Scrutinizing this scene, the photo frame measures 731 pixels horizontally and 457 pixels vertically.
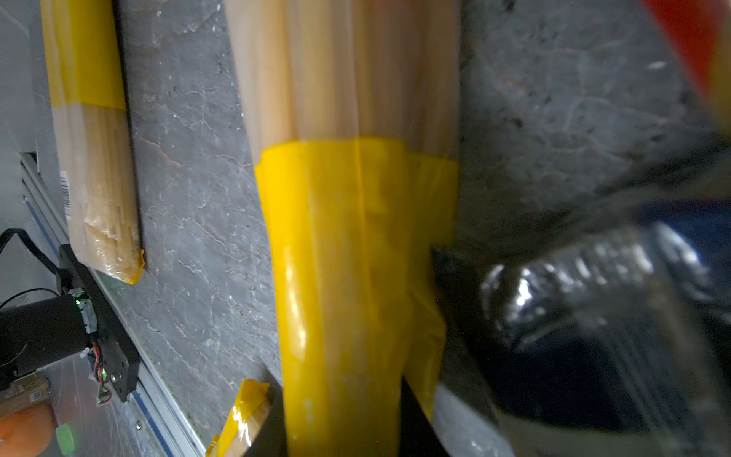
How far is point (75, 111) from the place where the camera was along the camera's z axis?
187 mm

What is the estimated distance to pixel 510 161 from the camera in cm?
7.8

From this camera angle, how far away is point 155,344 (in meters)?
0.238

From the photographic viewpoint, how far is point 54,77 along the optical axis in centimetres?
19.5

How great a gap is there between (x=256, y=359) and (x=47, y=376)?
706 millimetres

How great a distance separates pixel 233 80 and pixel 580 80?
146 millimetres

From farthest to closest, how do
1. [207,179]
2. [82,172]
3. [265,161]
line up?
[82,172] → [207,179] → [265,161]

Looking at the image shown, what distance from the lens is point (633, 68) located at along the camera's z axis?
0.207 ft

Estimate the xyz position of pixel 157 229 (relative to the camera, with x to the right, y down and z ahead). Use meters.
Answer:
(-0.153, 0.001, 0.205)

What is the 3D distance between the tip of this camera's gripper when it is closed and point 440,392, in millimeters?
38

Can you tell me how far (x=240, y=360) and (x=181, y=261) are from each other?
0.083 m

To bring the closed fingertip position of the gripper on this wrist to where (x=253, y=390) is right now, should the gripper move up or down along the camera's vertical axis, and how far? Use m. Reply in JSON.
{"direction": "down", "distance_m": 0.038}

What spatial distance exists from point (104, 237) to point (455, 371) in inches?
10.32

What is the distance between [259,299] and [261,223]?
0.142 ft

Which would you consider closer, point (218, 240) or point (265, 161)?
point (265, 161)

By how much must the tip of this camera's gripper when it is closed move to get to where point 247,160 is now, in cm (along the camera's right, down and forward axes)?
(-5.5, -8.5, 4.5)

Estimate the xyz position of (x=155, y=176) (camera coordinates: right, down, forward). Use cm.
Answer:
(-14.9, -3.8, 19.6)

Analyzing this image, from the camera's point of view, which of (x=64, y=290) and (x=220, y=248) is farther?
(x=64, y=290)

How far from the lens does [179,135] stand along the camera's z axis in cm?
17.1

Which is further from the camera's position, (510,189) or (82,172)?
(82,172)

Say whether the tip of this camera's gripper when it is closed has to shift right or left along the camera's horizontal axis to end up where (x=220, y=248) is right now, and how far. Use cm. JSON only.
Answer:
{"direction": "left", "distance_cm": 8.1}

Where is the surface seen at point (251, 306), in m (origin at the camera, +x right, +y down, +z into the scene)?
(-0.059, 0.044, 0.155)

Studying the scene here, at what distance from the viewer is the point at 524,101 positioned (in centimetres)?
7.5

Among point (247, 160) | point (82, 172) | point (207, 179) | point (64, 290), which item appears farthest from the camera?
point (64, 290)

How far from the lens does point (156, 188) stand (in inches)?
7.76

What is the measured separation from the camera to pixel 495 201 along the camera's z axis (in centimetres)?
8.2

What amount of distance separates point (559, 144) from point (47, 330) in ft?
1.411
